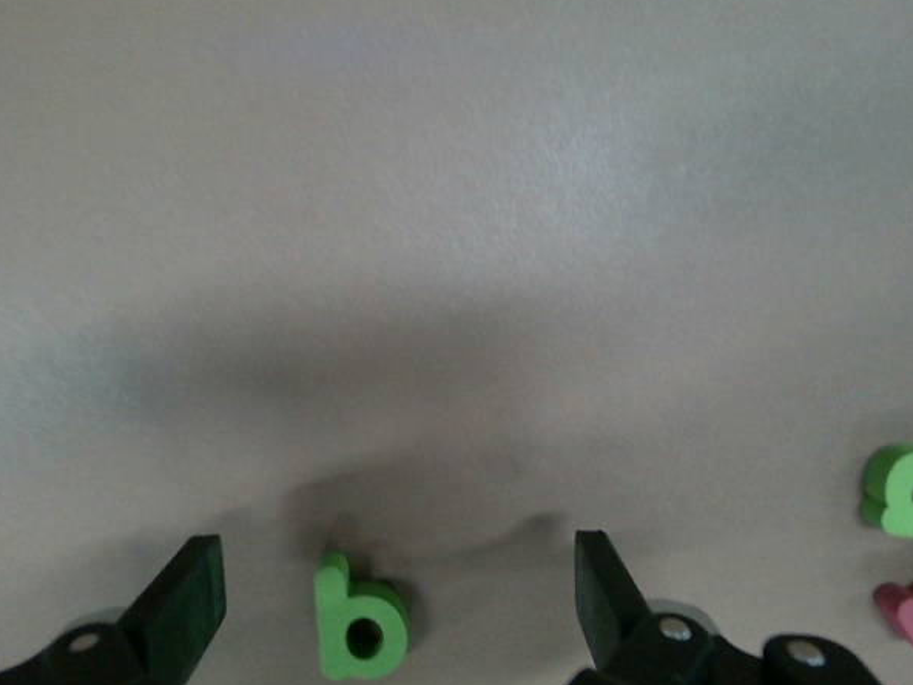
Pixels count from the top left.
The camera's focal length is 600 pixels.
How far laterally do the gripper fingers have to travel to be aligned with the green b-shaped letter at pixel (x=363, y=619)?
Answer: 1 cm to the left
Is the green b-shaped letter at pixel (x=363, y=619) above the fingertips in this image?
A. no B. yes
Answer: A. no
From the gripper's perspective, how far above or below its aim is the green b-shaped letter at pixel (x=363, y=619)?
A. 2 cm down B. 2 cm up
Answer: A. 2 cm down
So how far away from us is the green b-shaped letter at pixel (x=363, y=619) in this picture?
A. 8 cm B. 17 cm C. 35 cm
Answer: B. 17 cm
